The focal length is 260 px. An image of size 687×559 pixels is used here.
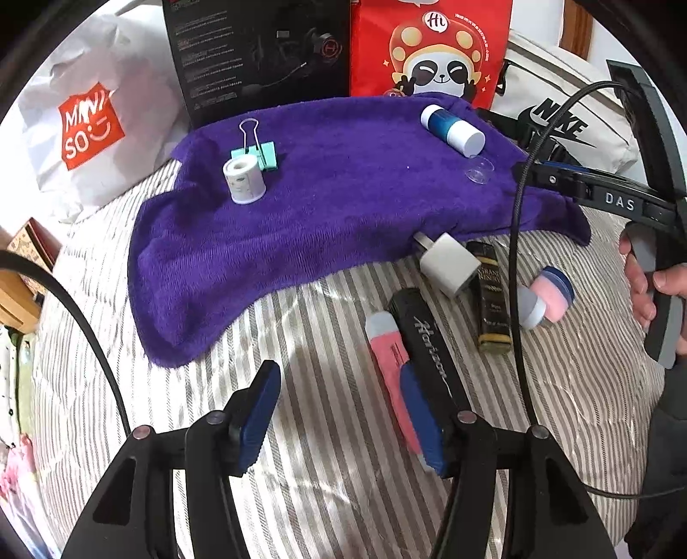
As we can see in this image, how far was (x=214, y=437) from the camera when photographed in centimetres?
6.3

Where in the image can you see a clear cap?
[478,169]

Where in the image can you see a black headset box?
(257, 56)

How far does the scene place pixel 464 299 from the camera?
0.508ft

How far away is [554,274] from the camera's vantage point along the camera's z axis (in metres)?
0.14

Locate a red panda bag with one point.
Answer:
[429,47]

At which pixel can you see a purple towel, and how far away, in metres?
(326, 224), 0.135 metres

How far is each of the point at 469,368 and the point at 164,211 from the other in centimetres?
21.7

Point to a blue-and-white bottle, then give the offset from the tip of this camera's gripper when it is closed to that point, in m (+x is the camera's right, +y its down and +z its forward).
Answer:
[452,131], offset (0.120, -0.211, 0.088)

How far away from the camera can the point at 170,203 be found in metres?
0.15

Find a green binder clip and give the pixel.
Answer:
[257,151]

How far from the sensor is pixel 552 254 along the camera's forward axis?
6.82 inches

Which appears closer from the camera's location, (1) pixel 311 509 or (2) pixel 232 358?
(1) pixel 311 509

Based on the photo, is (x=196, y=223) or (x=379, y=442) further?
(x=196, y=223)

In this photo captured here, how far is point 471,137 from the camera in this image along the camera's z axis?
0.681ft

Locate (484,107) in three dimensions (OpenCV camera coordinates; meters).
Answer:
(0.230, -0.301, 0.287)

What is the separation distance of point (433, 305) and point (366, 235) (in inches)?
2.29

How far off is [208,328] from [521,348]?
0.640 ft

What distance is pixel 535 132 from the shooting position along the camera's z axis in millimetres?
241

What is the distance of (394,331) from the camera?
0.441ft

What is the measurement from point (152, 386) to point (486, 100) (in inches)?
20.63

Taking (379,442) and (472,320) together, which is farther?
(472,320)

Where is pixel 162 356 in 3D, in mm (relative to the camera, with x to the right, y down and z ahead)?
(-98, 32, 119)
